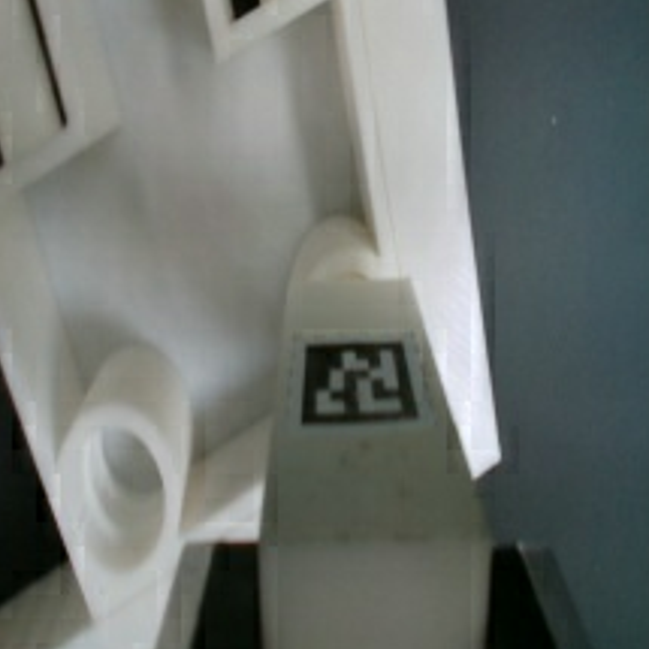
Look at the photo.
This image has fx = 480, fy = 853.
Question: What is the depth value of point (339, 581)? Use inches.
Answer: 2.6 in

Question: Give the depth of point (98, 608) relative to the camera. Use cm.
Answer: 14.5 cm

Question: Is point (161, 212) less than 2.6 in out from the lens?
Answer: no

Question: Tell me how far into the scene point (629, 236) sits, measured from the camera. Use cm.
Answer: 17.5 cm

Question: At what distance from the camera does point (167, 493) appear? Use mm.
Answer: 144 mm

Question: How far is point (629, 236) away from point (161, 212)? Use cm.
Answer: 16.7 cm

